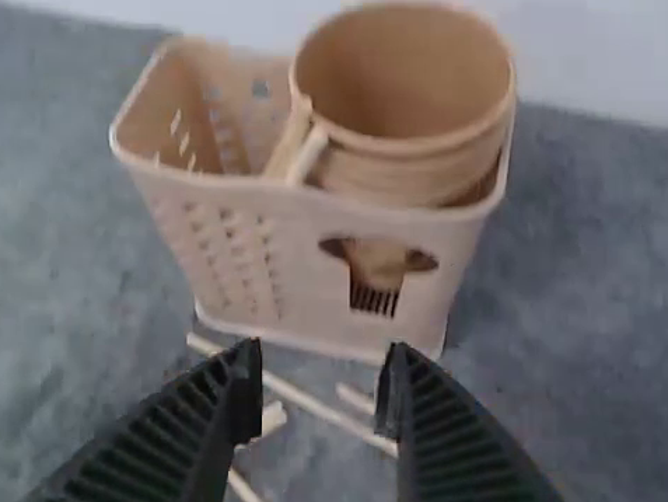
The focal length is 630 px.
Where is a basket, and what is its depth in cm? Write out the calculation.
Pixel: (256, 243)
Edges: (112, 148), (465, 264)
Apparent size = √((465 - 112)² + (264 - 148)²) = 372 px
Real size ≈ 15.1 cm
Distance = focal length · real size / apparent size = 630 · 15.1 / 372 = 25.6 cm
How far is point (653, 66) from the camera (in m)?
0.409
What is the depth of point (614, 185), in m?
0.405
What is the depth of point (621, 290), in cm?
36.5
